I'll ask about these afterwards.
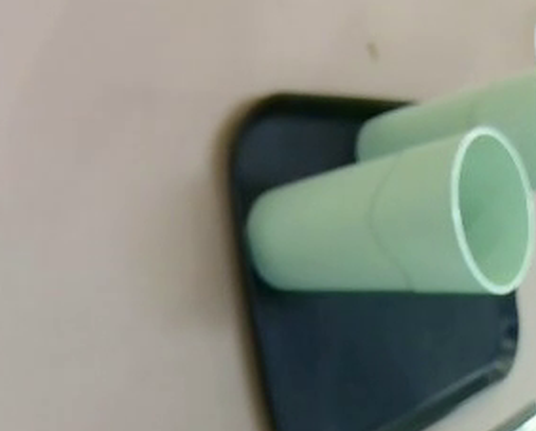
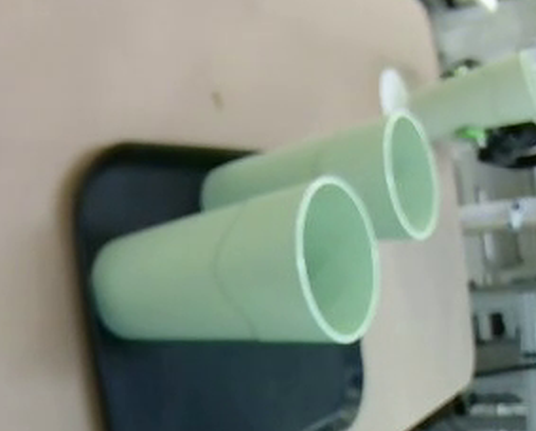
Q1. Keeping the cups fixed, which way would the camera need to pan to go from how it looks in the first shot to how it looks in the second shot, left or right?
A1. right

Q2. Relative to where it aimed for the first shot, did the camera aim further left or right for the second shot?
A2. right

